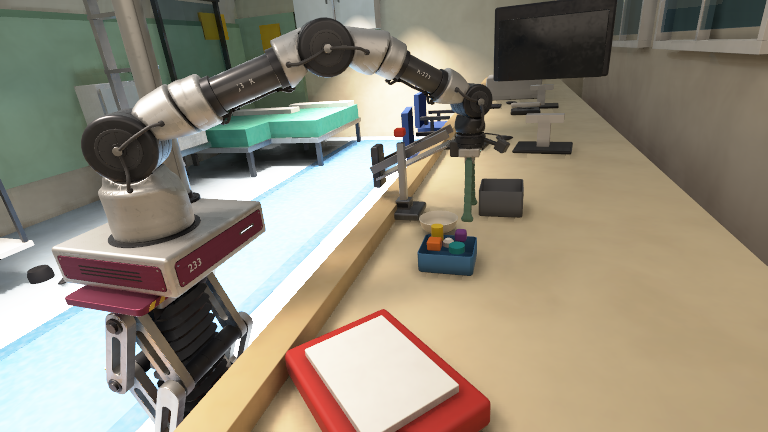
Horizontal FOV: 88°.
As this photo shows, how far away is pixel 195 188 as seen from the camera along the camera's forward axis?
5.176 m

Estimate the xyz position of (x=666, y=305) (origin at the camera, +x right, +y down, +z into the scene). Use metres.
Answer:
(0.587, 0.186, 0.834)

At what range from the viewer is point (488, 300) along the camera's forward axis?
900 millimetres

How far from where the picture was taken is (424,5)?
20.966 feet

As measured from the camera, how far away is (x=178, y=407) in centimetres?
81.0

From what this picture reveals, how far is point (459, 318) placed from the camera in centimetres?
84.9

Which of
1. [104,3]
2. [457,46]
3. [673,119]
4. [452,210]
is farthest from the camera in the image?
[457,46]

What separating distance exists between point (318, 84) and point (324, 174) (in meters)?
2.875

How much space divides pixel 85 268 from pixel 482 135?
844mm

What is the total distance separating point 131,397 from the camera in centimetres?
190.3

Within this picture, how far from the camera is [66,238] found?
3.903m

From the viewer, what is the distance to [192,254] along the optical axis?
29.11 inches

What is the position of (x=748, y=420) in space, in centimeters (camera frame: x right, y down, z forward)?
(52.5, 29.5, 57.9)

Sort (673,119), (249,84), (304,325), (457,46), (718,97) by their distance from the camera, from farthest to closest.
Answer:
1. (457,46)
2. (673,119)
3. (718,97)
4. (304,325)
5. (249,84)

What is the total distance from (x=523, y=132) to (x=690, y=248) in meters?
1.604

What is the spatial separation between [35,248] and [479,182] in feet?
13.775

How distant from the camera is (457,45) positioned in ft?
21.233

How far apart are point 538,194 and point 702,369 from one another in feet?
2.910

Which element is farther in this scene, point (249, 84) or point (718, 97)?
point (718, 97)

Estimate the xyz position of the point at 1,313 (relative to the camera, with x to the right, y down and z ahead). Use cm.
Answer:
(-258.4, 65.9, 271.3)

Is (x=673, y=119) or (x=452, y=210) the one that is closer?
(x=452, y=210)

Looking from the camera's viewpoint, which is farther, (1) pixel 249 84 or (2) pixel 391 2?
(2) pixel 391 2

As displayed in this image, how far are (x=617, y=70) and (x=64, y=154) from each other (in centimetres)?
607.0
